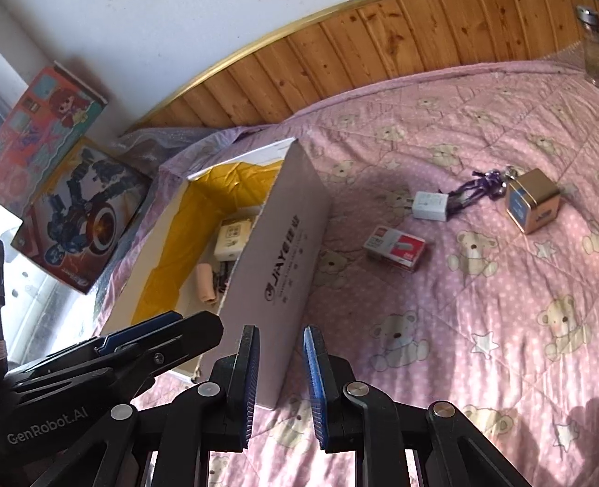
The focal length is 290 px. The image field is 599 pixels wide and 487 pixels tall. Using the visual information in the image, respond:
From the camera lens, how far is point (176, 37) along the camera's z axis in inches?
22.35

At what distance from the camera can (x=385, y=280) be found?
0.306m

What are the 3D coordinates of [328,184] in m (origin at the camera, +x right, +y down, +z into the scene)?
(0.048, -0.095, 0.460)

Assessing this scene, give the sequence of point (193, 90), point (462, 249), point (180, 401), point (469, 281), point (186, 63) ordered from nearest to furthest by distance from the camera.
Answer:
point (180, 401) < point (469, 281) < point (462, 249) < point (186, 63) < point (193, 90)

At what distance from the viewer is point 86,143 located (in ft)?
2.366

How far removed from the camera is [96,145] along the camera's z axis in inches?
29.37

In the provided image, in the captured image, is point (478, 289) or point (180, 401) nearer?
point (180, 401)

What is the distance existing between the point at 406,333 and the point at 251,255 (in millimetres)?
166

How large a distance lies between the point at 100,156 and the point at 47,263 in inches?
15.34

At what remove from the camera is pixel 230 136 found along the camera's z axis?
773 mm

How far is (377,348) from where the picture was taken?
261 mm

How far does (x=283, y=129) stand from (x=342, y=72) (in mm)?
212

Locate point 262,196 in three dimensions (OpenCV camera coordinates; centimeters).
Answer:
(-6.0, -7.7, 46.5)

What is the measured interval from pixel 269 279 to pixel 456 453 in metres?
0.237

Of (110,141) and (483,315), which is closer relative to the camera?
(483,315)

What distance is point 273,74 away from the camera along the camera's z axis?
2.075 ft

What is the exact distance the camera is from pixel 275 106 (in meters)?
0.713

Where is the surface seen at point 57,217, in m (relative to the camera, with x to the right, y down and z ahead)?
(-0.730, -0.093, 0.641)

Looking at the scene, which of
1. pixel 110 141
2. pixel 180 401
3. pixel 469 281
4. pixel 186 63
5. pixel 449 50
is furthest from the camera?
pixel 110 141

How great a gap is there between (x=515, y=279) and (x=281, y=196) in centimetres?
26.1

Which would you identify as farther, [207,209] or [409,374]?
[207,209]

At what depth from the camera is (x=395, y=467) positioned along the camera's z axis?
47mm

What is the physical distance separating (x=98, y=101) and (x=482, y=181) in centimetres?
107.0
